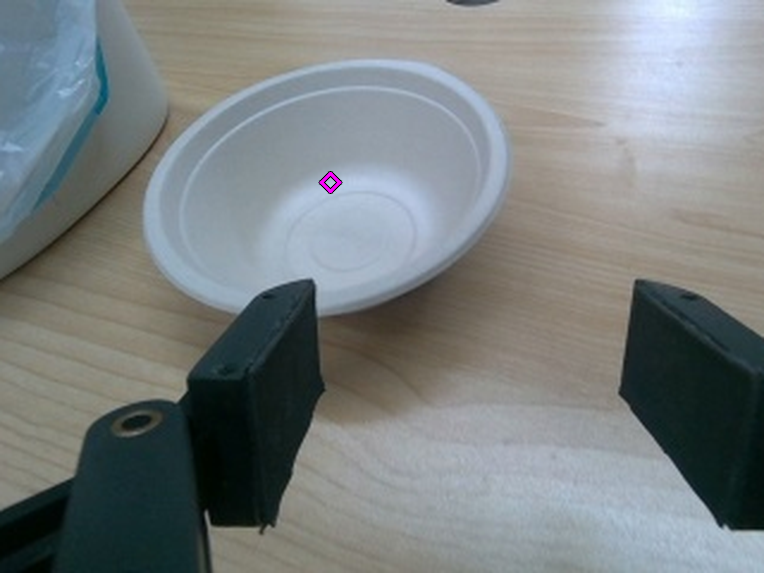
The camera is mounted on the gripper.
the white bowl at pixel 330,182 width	0.13 meters.
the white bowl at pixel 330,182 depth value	0.24 meters.
